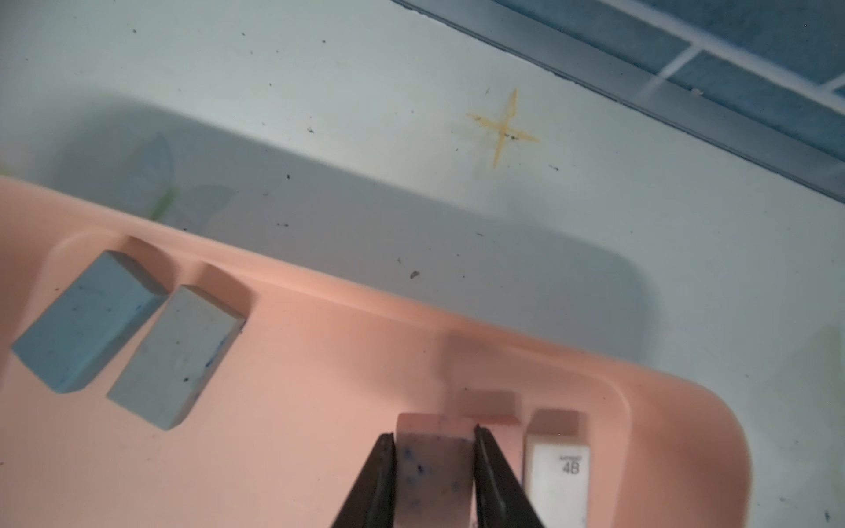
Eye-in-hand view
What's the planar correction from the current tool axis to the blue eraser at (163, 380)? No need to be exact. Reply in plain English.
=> Centering the claw on the blue eraser at (163, 380) means moving it 100 mm left and 4 mm up.
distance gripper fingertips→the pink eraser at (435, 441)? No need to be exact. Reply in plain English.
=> From the end effector fingertips to the pink eraser at (435, 441) it is 13 mm.
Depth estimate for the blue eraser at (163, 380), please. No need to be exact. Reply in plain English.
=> The image puts the blue eraser at (163, 380) at a depth of 112 mm.
